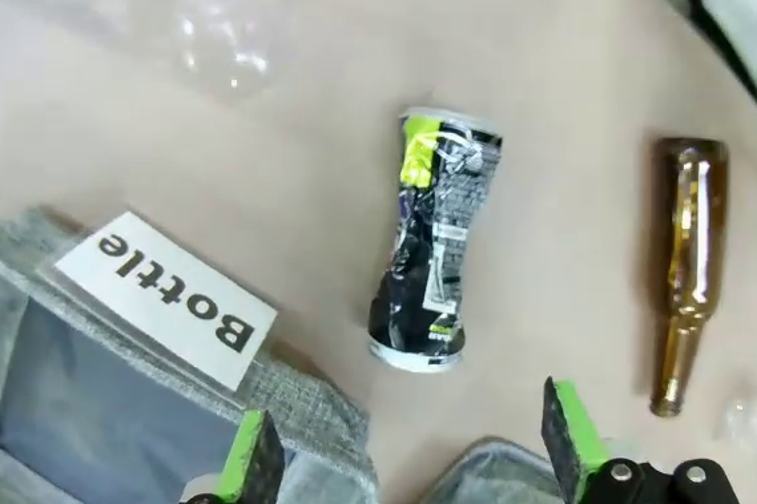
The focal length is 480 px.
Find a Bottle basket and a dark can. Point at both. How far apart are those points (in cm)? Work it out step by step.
Bottle basket: pixel (309, 403), depth ≈ 24.9 cm
Dark can: pixel (433, 252), depth ≈ 23.9 cm
Difference in the image plane ≈ 10.2 cm
Depth difference = 24.9 − 23.9 = 1.0 cm
Distance = √(difference in the image plane² + depth difference²) = √(10.2² + 1.0²) = 10.2 cm
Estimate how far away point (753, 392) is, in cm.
35.3
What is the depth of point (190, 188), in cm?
26.1
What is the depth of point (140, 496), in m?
0.296
